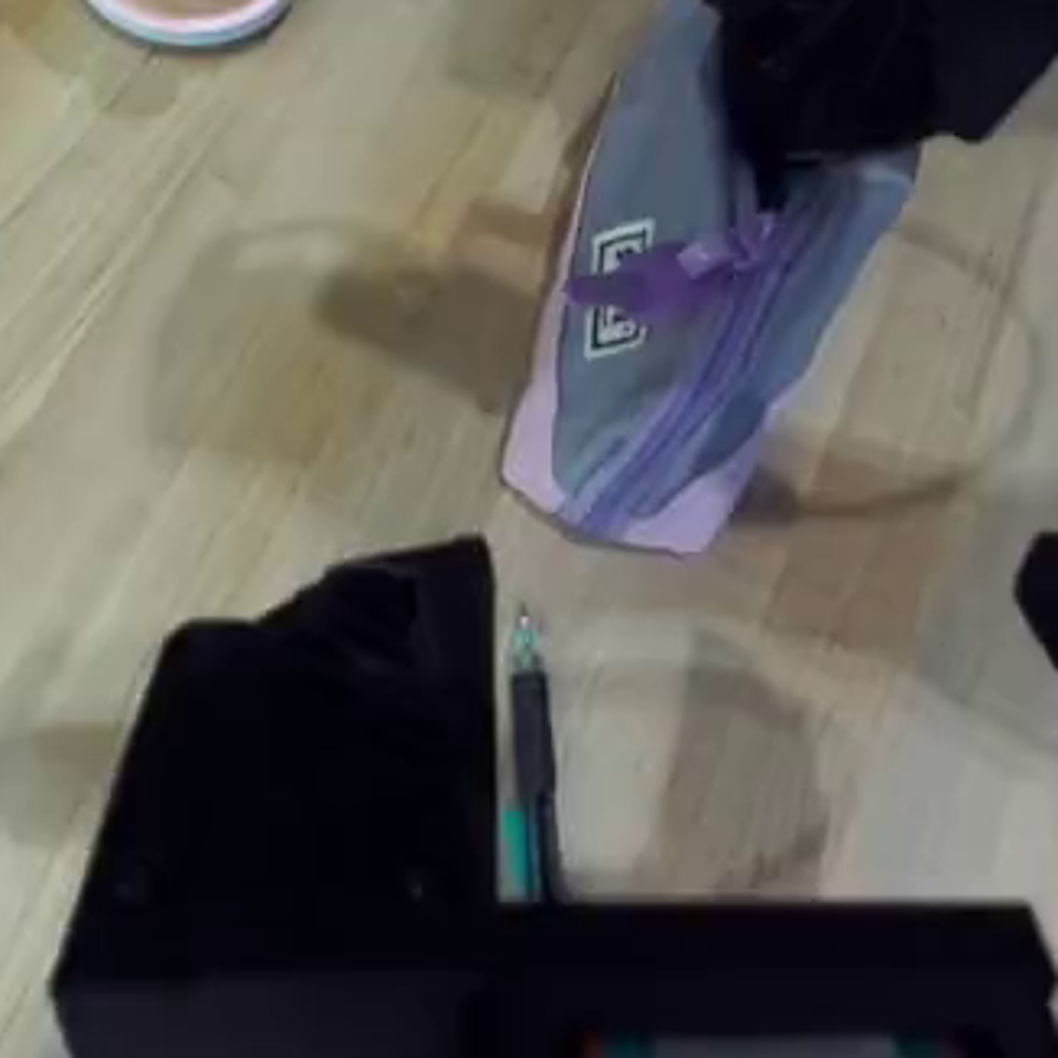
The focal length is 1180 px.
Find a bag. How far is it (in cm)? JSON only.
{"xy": [689, 309], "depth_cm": 30.5}
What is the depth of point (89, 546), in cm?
34.4
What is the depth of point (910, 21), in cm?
29.0
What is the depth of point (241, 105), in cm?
39.8
